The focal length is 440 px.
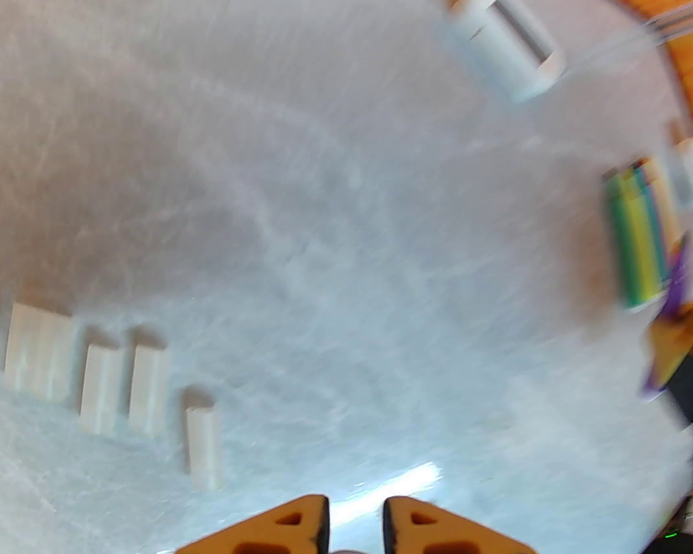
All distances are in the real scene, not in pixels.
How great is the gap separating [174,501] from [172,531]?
17mm

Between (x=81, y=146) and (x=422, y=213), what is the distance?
17.8 centimetres

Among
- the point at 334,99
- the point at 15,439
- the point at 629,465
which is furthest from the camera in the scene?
the point at 629,465

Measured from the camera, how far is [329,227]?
0.21 meters

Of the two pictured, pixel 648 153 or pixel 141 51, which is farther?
pixel 648 153

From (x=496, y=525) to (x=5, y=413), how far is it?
11.59 inches

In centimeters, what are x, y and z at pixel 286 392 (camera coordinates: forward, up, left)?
(19.5, -5.3, 2.8)

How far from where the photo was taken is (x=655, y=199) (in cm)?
33.5

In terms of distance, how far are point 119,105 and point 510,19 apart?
0.843 ft

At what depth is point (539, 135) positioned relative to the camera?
282 millimetres

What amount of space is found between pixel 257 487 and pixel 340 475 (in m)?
0.04

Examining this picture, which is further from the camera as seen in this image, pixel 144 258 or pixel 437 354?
pixel 437 354

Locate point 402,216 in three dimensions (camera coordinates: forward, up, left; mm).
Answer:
(227, 32, -29)

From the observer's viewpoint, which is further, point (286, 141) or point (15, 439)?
point (286, 141)

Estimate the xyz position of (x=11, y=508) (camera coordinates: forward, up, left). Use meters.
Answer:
(0.131, -0.108, 0.159)

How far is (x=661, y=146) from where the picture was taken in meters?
0.39

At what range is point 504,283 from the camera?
0.25m

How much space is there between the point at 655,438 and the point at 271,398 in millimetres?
409

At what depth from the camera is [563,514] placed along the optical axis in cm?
27.5

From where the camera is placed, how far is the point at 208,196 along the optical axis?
0.19 metres

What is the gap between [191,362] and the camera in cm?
17.8

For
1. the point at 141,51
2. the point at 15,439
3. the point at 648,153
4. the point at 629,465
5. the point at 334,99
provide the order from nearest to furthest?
the point at 15,439 → the point at 141,51 → the point at 334,99 → the point at 629,465 → the point at 648,153

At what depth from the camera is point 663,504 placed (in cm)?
37.0
